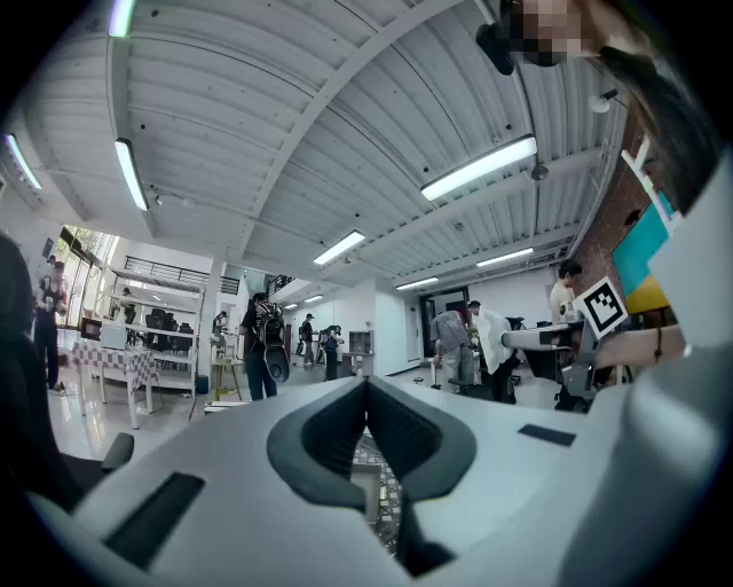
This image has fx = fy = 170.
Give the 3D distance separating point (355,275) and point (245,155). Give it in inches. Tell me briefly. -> The actual distance between point (355,275) and point (245,155) is close to 141.7 in.
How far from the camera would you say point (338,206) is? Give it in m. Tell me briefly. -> Looking through the camera, point (338,206) is about 2.270 m away.
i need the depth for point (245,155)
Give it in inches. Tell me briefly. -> From the viewpoint of this photo, point (245,155) is 51.9 in away.
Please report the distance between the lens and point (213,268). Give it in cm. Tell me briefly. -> The z-distance from the camera to point (213,268) is 274.2 cm.
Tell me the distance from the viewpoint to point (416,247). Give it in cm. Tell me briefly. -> In this image, the depth of point (416,247) is roughly 339.9 cm.
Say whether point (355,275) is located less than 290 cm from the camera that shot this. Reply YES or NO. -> NO.
